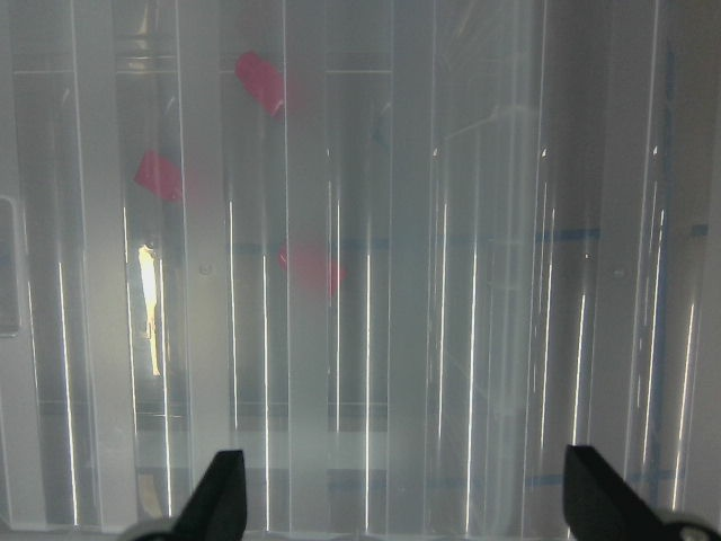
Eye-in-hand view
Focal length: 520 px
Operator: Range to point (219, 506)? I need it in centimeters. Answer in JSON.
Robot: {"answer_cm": 11.9}
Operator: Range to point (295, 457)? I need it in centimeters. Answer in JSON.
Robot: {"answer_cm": 35.5}
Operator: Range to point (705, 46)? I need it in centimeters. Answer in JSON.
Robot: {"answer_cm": 46.3}
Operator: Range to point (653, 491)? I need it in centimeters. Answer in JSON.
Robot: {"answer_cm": 51.2}
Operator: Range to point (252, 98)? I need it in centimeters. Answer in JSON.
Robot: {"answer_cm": 32.5}
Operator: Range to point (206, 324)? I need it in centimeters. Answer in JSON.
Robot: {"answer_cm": 34.2}
